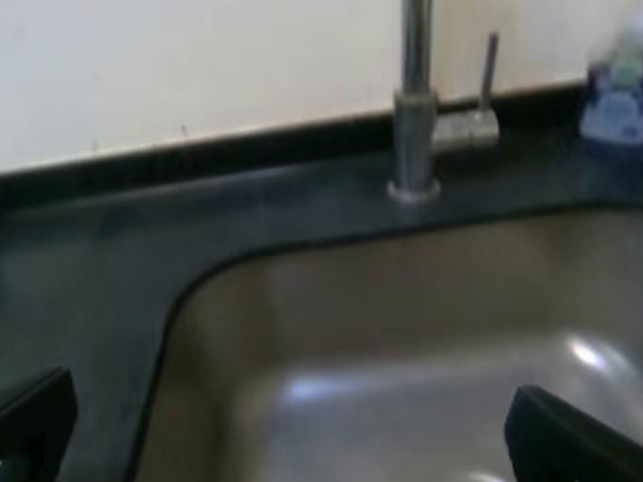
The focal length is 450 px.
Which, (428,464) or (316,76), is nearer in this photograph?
(428,464)

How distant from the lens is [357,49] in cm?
44.7

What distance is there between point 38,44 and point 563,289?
1.812 ft

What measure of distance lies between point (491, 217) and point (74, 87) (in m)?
0.421

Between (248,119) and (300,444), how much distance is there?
332mm

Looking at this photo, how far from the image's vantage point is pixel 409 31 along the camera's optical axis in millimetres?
351

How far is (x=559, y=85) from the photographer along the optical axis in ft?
1.583

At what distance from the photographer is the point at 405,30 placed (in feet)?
1.156

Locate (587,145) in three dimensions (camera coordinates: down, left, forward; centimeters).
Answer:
(-9.4, -26.0, 45.5)

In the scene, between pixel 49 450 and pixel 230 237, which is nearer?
pixel 49 450

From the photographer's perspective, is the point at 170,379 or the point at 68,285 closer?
the point at 170,379

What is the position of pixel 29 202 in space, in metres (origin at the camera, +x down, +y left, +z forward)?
(-0.045, 0.335, 0.487)

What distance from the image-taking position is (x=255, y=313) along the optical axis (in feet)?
1.324

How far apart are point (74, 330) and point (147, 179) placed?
0.206 m

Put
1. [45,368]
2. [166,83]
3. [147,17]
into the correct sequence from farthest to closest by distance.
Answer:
[166,83], [147,17], [45,368]

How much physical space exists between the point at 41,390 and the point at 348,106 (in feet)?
1.448

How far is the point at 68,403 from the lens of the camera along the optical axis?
92 millimetres

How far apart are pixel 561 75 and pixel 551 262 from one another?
0.206 meters

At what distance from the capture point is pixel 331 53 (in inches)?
17.60

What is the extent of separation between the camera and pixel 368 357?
1.472 feet

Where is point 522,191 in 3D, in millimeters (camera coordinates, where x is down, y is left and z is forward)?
(-45, -180, 416)

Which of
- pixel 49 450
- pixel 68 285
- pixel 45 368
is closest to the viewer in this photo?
pixel 49 450

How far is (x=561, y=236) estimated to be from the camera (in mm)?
410
